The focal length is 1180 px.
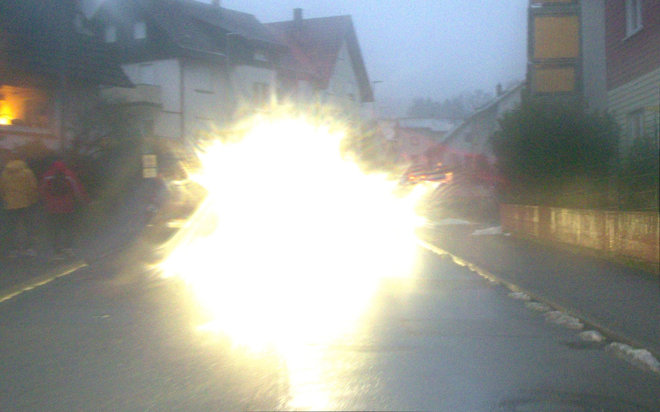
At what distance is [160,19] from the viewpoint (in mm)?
62872

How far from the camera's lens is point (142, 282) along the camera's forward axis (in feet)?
56.0

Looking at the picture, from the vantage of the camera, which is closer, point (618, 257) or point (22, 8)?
point (618, 257)

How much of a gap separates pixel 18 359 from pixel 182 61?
53.8m

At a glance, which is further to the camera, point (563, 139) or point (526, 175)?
point (526, 175)

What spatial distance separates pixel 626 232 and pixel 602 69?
18.1 m

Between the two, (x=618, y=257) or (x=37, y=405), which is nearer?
(x=37, y=405)

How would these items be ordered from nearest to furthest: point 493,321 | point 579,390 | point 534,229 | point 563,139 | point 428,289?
point 579,390, point 493,321, point 428,289, point 563,139, point 534,229

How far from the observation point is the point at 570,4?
120 feet

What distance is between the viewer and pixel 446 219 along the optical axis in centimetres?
3694

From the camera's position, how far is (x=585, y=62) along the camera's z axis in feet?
120

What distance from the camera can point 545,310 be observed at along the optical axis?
13.8 m

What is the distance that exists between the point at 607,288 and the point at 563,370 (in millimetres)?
6058

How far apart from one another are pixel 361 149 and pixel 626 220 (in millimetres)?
59042

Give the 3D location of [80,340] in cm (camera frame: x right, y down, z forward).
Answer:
(-228, 127, 1087)

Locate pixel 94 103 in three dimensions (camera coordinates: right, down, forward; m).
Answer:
(-6.79, -2.85, 34.22)

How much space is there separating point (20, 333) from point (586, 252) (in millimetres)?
12718

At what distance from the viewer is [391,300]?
14.9 m

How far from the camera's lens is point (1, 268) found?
17367 mm

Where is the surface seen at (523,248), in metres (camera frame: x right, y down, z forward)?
(3.96, 0.93, 23.88)

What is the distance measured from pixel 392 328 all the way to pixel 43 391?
4.58 meters

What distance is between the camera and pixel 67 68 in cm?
3284

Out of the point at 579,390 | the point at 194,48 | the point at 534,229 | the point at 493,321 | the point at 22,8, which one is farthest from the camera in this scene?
the point at 194,48
